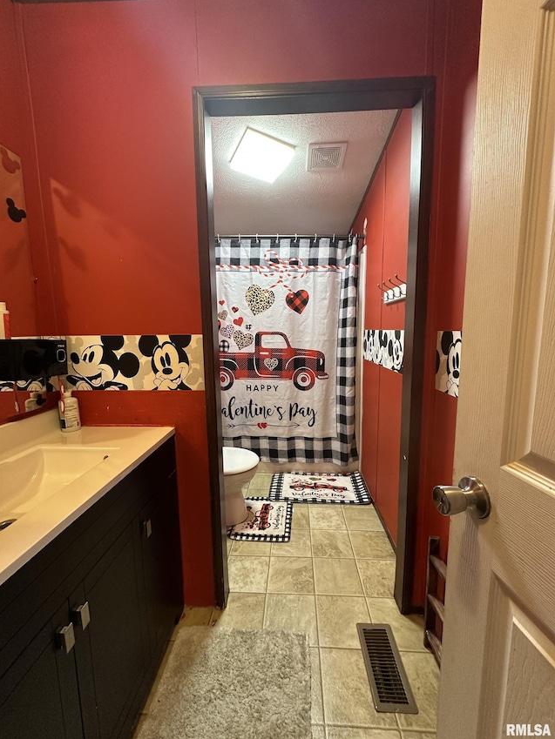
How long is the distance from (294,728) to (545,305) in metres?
1.39

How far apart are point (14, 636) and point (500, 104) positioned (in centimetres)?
122

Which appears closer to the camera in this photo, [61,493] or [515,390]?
[515,390]

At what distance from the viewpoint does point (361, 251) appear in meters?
2.42

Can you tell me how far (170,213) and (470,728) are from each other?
63.9 inches

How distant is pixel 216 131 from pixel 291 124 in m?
0.40

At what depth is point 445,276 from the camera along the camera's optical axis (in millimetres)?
1190

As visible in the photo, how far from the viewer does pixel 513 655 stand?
467 millimetres

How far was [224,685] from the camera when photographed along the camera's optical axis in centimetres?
110

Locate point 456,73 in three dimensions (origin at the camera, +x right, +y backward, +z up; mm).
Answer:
(635, -1102, 1048)

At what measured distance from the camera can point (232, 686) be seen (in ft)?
3.61

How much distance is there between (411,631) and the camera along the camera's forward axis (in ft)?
4.33

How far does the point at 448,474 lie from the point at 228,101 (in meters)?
1.64

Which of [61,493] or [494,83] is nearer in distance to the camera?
[494,83]

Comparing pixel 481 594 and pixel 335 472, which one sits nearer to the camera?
pixel 481 594

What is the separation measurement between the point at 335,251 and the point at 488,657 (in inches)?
96.2

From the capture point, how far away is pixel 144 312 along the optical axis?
128 cm

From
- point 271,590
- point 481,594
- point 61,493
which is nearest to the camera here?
point 481,594

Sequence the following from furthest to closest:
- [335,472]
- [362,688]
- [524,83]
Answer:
[335,472] → [362,688] → [524,83]

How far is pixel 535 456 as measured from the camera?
440 mm

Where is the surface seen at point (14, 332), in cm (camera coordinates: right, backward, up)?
(-97, -114, 13)

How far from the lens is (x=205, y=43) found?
3.76 feet

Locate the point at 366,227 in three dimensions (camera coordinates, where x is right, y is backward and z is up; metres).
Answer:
(0.65, -2.26, 1.03)
